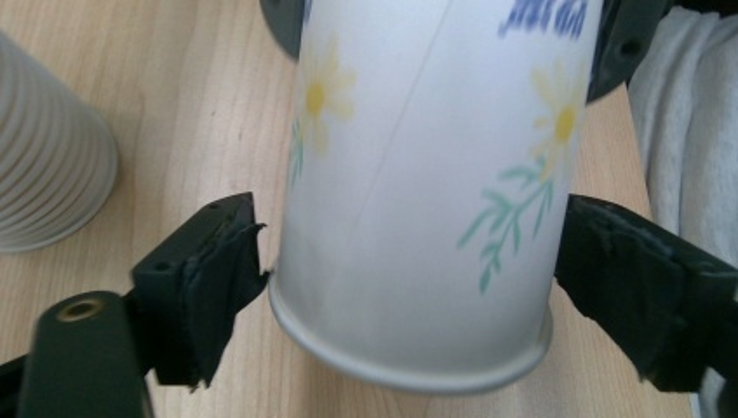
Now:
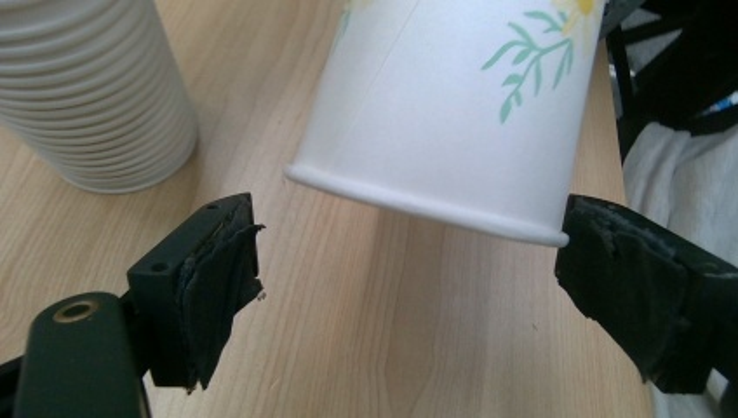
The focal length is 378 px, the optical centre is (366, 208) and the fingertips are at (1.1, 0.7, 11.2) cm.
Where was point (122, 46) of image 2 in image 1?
out of view
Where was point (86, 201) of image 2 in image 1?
[6, 264]
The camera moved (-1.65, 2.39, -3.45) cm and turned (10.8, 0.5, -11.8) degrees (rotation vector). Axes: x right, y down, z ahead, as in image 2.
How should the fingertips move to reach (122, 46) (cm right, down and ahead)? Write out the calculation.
In image 1: out of view, so can't triangulate
Estimated depth: about 12.8 cm
Right of the camera: about -8.4 cm
Down from the camera: about -5.6 cm
Offset = (right, down, depth) - fingertips = (-8.4, -5.6, 12.8) - (1.1, 0.7, 11.2) = (-9.5, -6.3, 1.6) cm
Between the fingers? no
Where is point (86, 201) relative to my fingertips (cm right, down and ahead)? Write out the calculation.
In image 1: (6, 264)
Lens distortion: small
Without the rotation = (6, 264) rotated by (-10.8, -0.5, 11.8) degrees = (-22, 260)
Parallax in x = -22 - 86 = -108 px
Pixels from centre = -22 - 366 = -388 px
Depth = (focal length * move right - pixels from centre * move ahead) / parallax = (378 * (-1.65) - (-388) * (-3.45)) / (-108) = (-623.7 - 1338.6) / (-108) = -1962.3 / (-108) = 18.2 cm
Right of the camera: about -13.7 cm
Down from the camera: about -0.3 cm
Offset = (right, down, depth) - fingertips = (-13.7, -0.3, 18.2) - (1.1, 0.7, 11.2) = (-14.8, -1.0, 7.0) cm
Between the fingers? no
